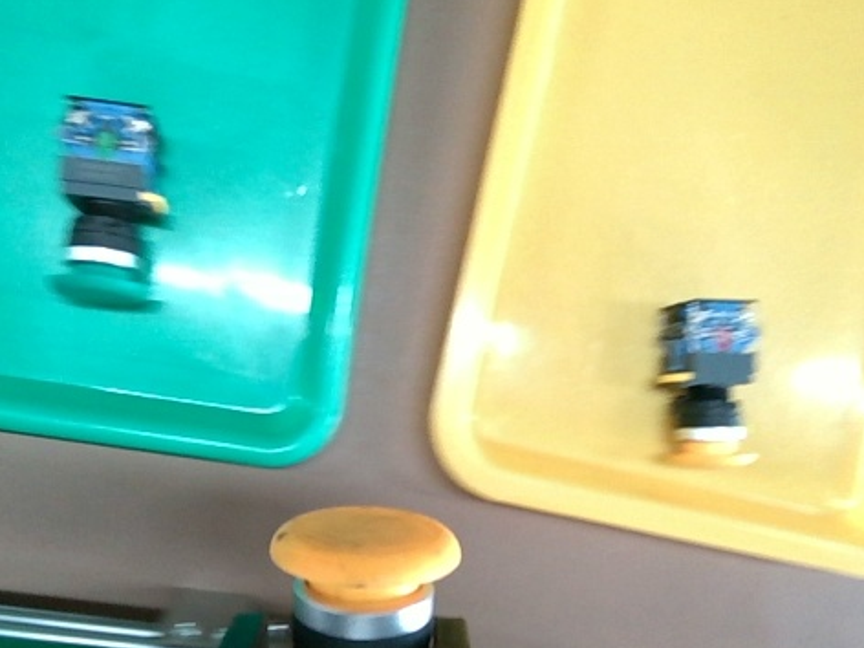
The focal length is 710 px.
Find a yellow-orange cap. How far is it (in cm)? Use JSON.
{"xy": [365, 559], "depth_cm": 13.6}
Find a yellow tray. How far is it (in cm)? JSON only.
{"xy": [722, 129], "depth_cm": 35.5}
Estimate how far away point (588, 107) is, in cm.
34.3
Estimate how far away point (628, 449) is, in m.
0.35
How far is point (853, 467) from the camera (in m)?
0.37
